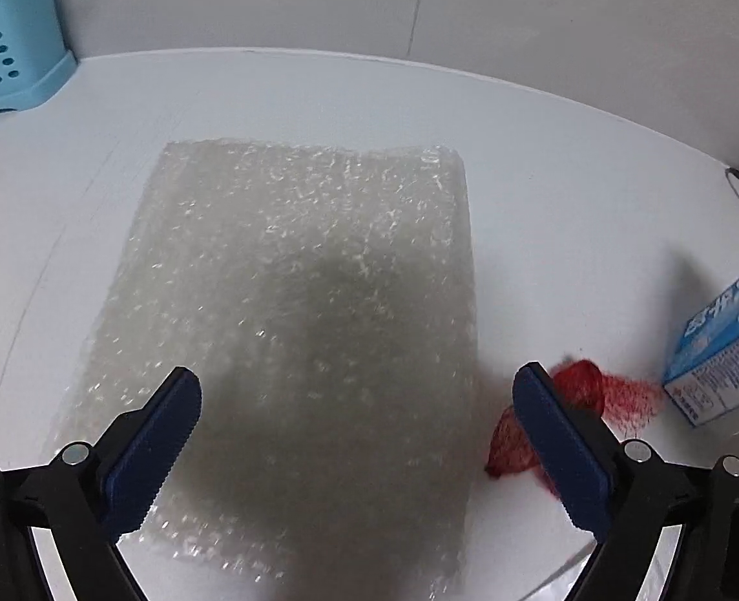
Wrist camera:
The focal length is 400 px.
What is the distance between the camera and point (269,391)? 155 millimetres.
Guess how far point (351,11) is from the lens. 247 millimetres.
Point (314,379) — depth? 159 millimetres.
Estimate how far from the lens point (187,346) is. 158 millimetres.
